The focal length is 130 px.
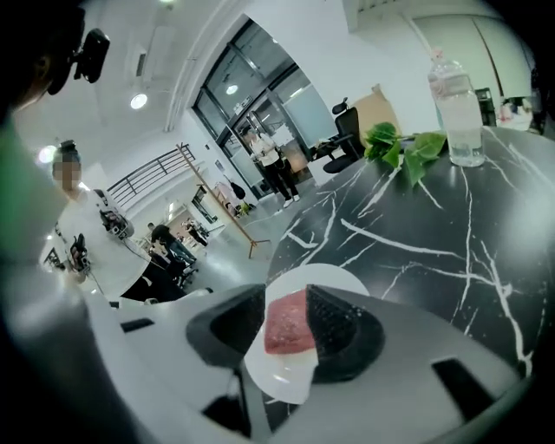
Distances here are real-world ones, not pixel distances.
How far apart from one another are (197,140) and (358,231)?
226.76 inches

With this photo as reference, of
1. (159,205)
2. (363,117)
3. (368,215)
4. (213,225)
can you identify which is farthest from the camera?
(213,225)

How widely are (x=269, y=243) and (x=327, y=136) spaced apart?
274.0 cm

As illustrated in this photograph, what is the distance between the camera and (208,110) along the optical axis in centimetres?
341.1

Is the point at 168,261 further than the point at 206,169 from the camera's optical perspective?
No

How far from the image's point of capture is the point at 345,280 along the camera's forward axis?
0.133m

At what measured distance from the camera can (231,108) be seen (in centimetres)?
314.6

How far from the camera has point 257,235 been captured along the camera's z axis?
8.245ft

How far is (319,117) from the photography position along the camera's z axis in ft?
8.036

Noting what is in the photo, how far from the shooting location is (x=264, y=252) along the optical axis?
1.870 m

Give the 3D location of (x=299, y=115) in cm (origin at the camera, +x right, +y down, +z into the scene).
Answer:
(44.4, -252.1, 262.0)

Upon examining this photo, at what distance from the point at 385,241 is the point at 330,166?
1.911 meters

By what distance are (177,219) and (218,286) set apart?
15.843 feet

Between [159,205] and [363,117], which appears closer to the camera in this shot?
[363,117]

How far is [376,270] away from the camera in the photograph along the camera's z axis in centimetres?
12.3

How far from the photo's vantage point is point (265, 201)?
4370 millimetres

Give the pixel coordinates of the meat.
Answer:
(287,326)

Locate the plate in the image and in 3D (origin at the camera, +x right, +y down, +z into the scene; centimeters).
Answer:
[335,277], at (6.5, 6.7, 14.3)

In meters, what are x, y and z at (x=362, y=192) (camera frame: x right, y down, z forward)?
(0.181, -0.063, 0.260)
